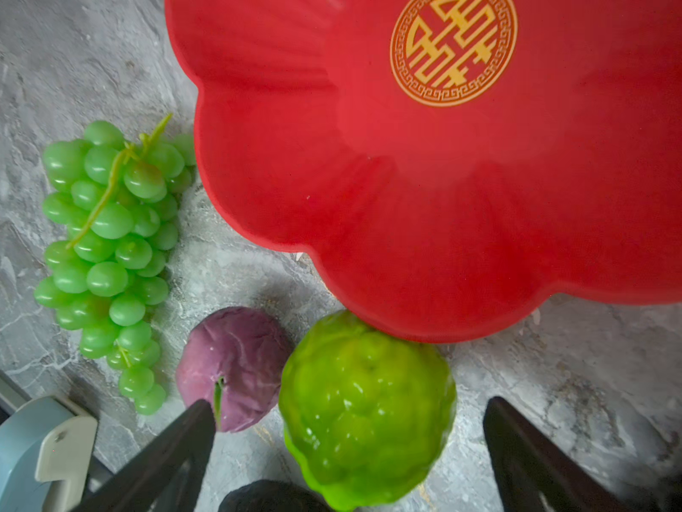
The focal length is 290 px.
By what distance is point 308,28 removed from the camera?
159 mm

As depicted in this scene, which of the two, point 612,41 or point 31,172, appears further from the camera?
point 31,172

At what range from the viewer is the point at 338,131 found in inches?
6.26

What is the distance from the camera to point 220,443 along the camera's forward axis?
0.650ft

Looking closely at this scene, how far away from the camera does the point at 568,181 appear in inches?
4.55

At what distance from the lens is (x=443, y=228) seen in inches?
4.93

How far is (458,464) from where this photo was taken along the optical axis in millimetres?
149

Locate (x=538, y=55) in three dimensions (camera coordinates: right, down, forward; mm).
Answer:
(91, -87, 129)

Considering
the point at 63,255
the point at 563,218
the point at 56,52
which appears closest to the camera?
the point at 563,218

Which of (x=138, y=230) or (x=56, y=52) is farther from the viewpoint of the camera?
(x=56, y=52)

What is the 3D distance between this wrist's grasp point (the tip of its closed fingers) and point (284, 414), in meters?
0.025

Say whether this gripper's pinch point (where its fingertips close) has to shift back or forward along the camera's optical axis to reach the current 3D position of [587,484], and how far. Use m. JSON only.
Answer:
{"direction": "back", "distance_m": 0.034}

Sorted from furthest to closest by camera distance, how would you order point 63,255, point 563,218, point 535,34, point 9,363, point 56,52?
point 9,363
point 56,52
point 63,255
point 535,34
point 563,218

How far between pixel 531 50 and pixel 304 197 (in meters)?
0.124

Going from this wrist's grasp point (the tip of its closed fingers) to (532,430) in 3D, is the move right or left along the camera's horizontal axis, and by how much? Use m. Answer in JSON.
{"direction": "right", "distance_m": 0.051}

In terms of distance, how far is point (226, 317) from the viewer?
0.150 metres

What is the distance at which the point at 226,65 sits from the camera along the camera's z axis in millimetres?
139

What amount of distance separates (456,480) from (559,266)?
12.1 centimetres

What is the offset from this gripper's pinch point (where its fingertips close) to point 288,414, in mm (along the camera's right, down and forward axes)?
(-20, 5, 10)

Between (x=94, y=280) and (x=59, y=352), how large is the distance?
0.153 meters

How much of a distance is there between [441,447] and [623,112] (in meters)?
0.142

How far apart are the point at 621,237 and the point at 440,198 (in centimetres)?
6.6

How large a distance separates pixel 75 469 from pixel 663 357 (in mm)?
380

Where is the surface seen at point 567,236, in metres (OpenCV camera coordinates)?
(0.081, -0.007, 0.101)

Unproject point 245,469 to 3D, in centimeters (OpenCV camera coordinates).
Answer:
(-6.3, 13.1, 19.2)

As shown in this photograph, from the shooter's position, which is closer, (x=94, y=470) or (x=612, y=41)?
(x=612, y=41)

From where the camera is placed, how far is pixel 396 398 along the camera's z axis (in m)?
0.093
